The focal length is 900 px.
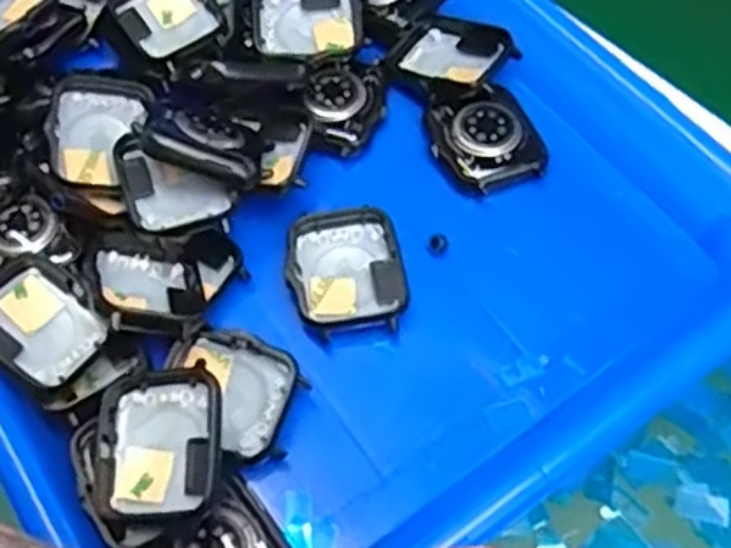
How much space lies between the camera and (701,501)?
0.942 ft

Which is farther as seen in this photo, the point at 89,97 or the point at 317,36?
the point at 317,36

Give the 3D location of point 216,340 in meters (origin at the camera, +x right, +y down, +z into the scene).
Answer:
(-0.049, 0.021, 0.294)

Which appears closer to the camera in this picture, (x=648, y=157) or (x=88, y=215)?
(x=88, y=215)

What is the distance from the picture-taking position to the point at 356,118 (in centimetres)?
33.8

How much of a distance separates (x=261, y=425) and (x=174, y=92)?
13.3 centimetres

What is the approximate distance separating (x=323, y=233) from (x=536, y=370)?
8.5cm

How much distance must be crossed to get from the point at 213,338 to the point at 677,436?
14.9cm

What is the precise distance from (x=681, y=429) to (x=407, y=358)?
87mm

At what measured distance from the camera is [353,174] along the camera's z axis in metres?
0.342

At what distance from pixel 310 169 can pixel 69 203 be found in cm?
9.1

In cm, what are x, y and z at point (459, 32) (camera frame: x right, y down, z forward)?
(3.8, -9.8, 36.2)

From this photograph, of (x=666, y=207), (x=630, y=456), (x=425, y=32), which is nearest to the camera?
(x=630, y=456)

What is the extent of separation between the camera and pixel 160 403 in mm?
273

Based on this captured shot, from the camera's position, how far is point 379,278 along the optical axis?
0.314 meters

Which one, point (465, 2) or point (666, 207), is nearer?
point (666, 207)

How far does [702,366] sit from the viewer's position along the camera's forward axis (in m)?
0.278

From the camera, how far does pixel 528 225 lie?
327 millimetres

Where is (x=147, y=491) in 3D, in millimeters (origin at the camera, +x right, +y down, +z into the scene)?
(-64, 63, 265)

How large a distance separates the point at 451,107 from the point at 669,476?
14.6 cm

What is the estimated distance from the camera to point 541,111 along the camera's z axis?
344 mm

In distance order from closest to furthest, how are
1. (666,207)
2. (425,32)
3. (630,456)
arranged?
1. (630,456)
2. (666,207)
3. (425,32)

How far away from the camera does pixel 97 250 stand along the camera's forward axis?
0.987ft
